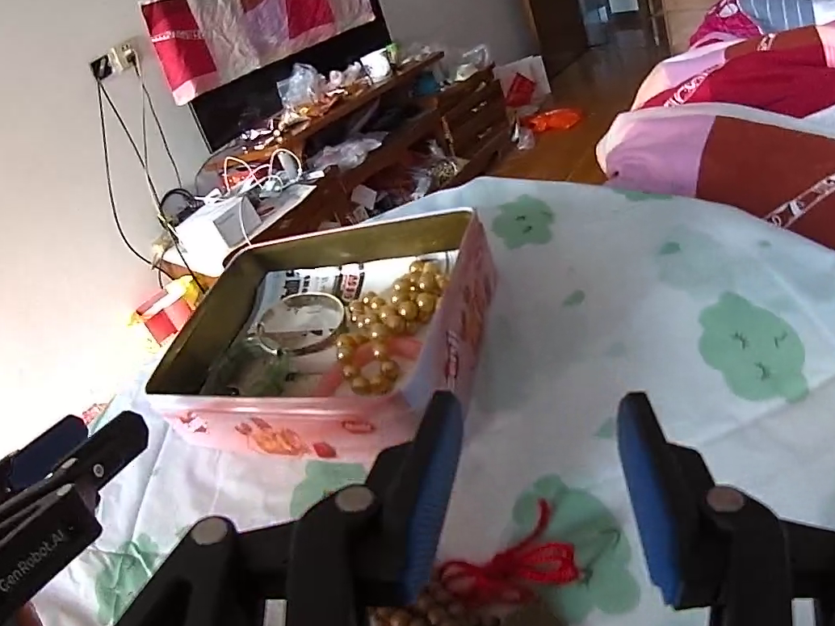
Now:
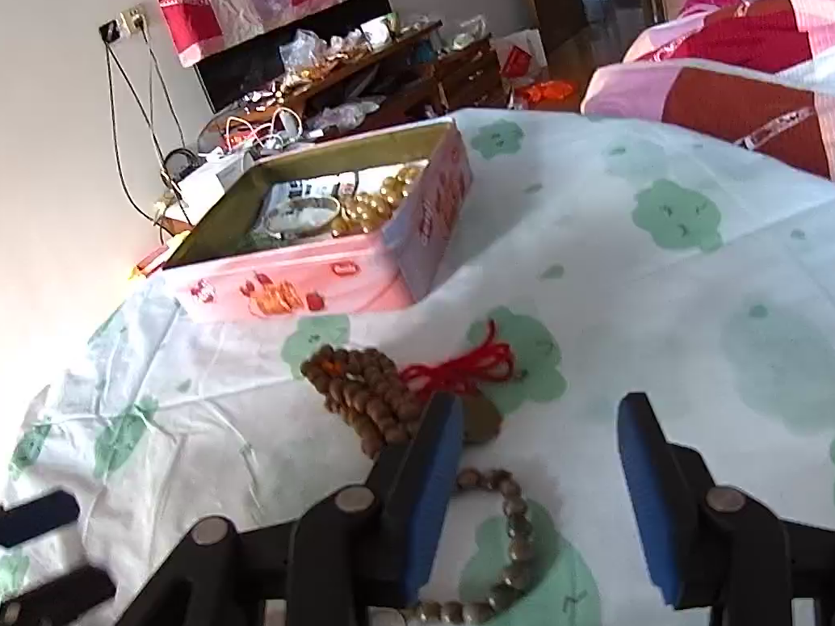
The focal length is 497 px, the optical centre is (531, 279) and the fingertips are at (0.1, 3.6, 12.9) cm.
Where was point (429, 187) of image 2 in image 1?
[452, 312]
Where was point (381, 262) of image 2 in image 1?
[401, 424]
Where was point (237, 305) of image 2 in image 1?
[233, 439]
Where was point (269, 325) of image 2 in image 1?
[272, 466]
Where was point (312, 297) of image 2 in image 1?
[320, 446]
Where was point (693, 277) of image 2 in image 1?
[781, 443]
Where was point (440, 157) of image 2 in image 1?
[462, 266]
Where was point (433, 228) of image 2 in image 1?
[459, 364]
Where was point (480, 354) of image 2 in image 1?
[535, 552]
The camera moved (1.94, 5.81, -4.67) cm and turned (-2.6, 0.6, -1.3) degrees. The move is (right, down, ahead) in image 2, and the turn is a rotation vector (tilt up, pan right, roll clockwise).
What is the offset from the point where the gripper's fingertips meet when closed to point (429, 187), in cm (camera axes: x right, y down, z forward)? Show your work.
In image 1: (452, 312)
Lens distortion: small
Corrected for the turn = (452, 312) rotated by (2.6, -0.6, 1.3) degrees = (446, 288)
Shift in y = 288 - 187 = 101 px
Pixels from centre = 288 - 279 = 9 px
Depth = (focal length * move down - pixels from centre * move ahead) / shift = (497 * 5.81 - 9 * (-4.67)) / 101 = (2887.57 - (-42.03)) / 101 = 2929.6 / 101 = 29.0 cm
Right of the camera: about -6.2 cm
Down from the camera: about -5.5 cm
From the fingertips = (right, down, depth) - fingertips = (-6.2, -5.5, 29.0) - (0.1, 3.6, 12.9) = (-6.3, -9.1, 16.1) cm
Between the fingers? no
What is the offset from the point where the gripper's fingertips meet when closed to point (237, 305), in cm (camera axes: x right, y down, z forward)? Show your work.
In image 1: (233, 439)
Lens distortion: too large to triangulate
Depth: about 27.6 cm
Right of the camera: about -18.8 cm
Down from the camera: about 1.7 cm
From the fingertips = (right, down, depth) - fingertips = (-18.8, 1.7, 27.6) - (0.1, 3.6, 12.9) = (-18.9, -1.9, 14.7) cm
Between the fingers? no
